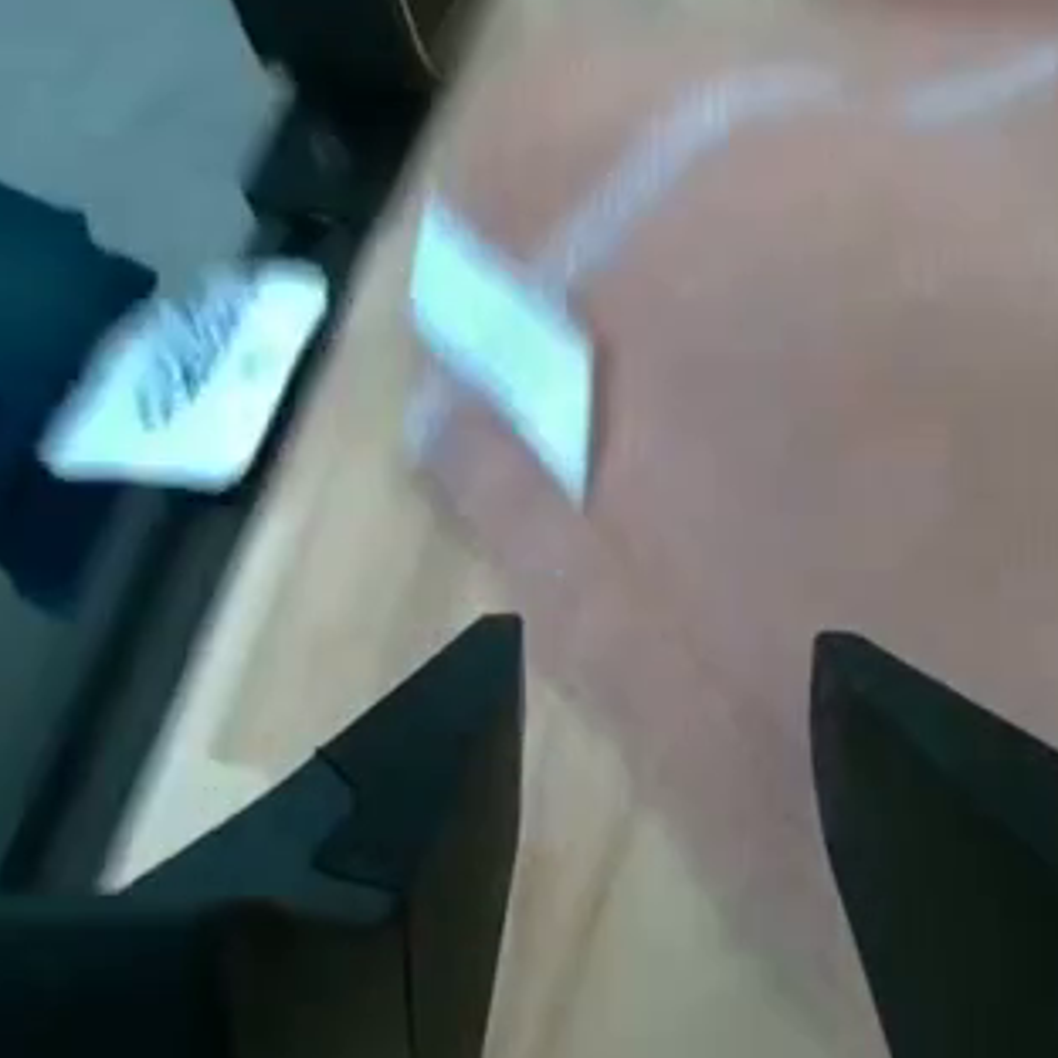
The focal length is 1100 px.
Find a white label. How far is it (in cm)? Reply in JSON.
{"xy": [496, 357], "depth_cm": 16.1}
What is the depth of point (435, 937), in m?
0.065
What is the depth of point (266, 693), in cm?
14.3
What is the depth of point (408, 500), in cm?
15.3
